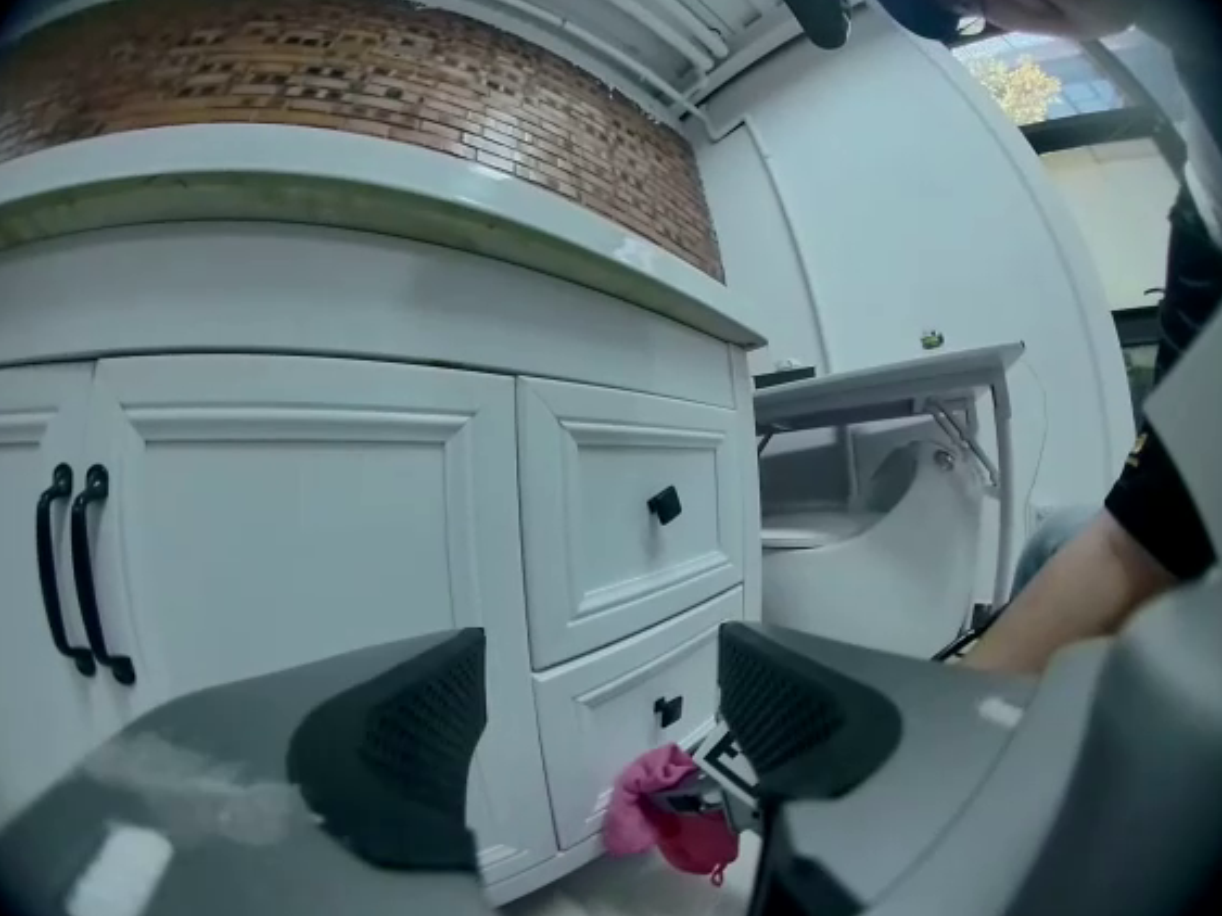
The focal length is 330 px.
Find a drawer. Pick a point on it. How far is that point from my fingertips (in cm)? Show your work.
Where the fingertips would meet: pixel (616, 608), depth ≈ 11.0 cm
Drawer: pixel (611, 571), depth ≈ 27.5 cm
Ahead = object depth - fingertip depth = 27.5 - 11.0 = 16.5 cm
Right of the fingertips ≈ 0.7 cm
Down from the fingertips ≈ 4.6 cm
Total distance = √(ahead² + right² + down²) = √(16.5² + 0.7² + 4.6²) = 17.1 cm
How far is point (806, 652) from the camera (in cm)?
6.0
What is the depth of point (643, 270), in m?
0.268
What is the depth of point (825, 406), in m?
0.652
